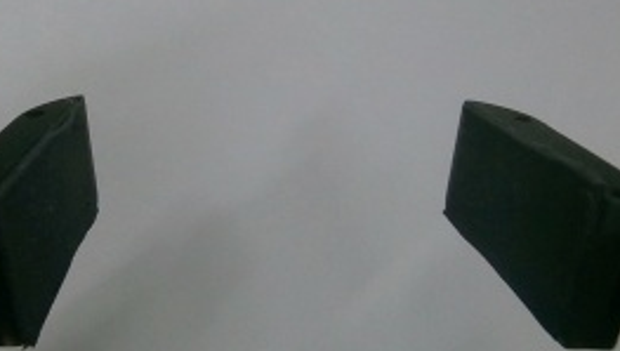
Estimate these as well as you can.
I need to know which of pixel [227, 43] and pixel [222, 335] is farther from the camera.
pixel [227, 43]

I need to know which of pixel [220, 222] and pixel [510, 206] is farther from the camera.
pixel [220, 222]

I need to know which of pixel [479, 78] and pixel [137, 144] is farther from the camera.
pixel [479, 78]

What distance is pixel [67, 144] from the camera at? In cm, please.
8.7

Measure the straight-line distance from pixel [67, 144] to pixel [222, 335]. In cm, please.
6.8

